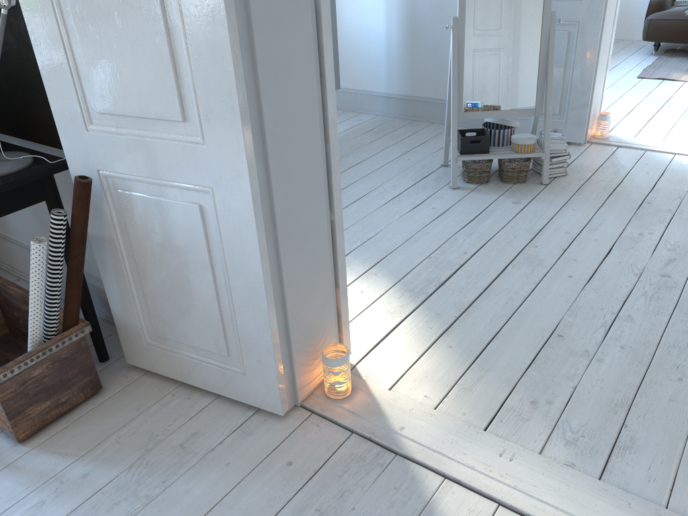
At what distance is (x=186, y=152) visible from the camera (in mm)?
1529

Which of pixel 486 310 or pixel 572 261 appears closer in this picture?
pixel 486 310

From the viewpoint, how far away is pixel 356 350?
85.5 inches

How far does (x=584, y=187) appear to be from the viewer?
3.34 metres

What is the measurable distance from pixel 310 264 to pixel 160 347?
0.63 m

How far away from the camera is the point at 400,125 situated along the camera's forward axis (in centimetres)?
458

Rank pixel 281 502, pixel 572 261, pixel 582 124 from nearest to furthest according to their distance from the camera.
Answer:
pixel 281 502 < pixel 572 261 < pixel 582 124

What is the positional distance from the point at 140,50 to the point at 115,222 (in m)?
0.56

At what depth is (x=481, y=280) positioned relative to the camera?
255 centimetres

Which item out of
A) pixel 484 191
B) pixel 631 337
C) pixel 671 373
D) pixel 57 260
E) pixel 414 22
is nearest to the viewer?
pixel 57 260

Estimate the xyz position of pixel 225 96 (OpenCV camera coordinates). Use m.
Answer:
(-0.28, -0.40, 1.39)

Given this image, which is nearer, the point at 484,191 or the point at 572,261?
the point at 572,261

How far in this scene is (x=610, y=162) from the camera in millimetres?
3657

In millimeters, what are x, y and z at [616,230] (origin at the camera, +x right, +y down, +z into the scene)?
(1314, -184, 2873)

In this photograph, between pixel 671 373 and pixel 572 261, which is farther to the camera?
pixel 572 261

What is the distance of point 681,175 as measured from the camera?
3.42m

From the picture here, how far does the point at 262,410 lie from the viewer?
6.31ft

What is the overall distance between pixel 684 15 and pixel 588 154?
8.92ft

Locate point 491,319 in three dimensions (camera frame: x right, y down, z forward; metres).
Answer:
(0.57, 0.20, 2.30)

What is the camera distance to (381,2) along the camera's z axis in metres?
4.46

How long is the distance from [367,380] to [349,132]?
2837 mm

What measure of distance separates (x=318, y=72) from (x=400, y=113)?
10.7ft

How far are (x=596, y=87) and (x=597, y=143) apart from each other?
36 cm
